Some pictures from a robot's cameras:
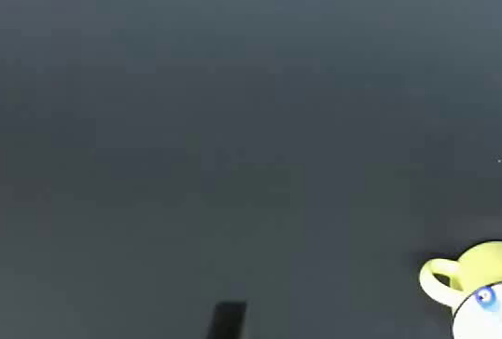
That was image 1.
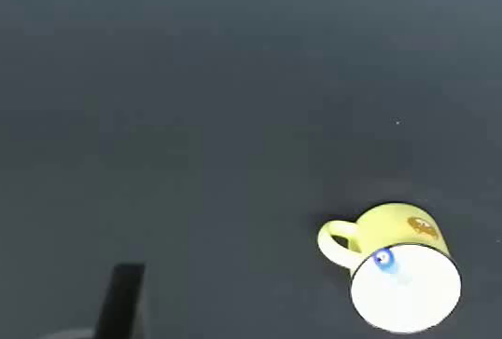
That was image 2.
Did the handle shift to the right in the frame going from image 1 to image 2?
no
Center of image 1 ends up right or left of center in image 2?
left
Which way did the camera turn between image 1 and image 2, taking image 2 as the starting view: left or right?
left
